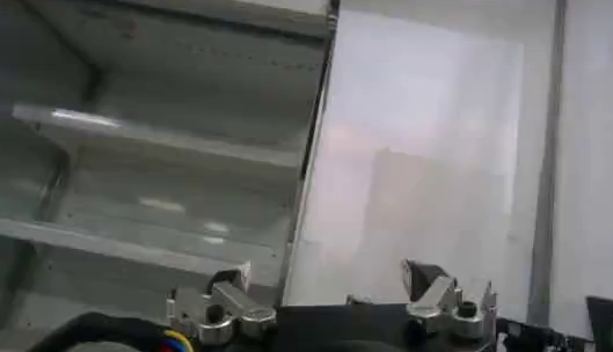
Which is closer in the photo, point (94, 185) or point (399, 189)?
point (94, 185)

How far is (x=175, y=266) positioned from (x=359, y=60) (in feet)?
4.272

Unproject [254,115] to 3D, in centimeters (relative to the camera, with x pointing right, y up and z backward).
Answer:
(-21.4, 25.0, -161.0)

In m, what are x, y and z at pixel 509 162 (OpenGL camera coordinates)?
(0.957, 0.063, -1.774)

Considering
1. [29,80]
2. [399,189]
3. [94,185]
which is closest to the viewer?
[29,80]

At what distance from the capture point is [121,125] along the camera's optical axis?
1224 mm

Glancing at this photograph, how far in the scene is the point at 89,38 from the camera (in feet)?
4.716

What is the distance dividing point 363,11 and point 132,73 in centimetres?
112.5

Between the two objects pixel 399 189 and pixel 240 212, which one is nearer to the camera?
pixel 240 212

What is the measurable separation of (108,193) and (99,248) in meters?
0.488

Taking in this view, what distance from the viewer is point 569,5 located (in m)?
1.952

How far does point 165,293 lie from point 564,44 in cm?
217.8

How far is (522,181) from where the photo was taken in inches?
69.15

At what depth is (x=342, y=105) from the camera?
180.6 cm

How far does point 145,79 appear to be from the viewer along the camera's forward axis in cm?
163.2

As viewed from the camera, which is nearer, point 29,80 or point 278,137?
point 29,80

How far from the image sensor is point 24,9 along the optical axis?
1.223 meters

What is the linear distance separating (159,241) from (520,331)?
4.211 feet

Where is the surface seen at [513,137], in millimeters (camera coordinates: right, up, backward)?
(992, 185, -1801)

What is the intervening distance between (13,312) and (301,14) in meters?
1.393

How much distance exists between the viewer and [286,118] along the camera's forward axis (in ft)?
5.277

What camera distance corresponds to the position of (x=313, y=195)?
1.687 m

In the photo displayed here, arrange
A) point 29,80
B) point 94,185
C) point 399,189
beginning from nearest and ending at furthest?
point 29,80 < point 94,185 < point 399,189
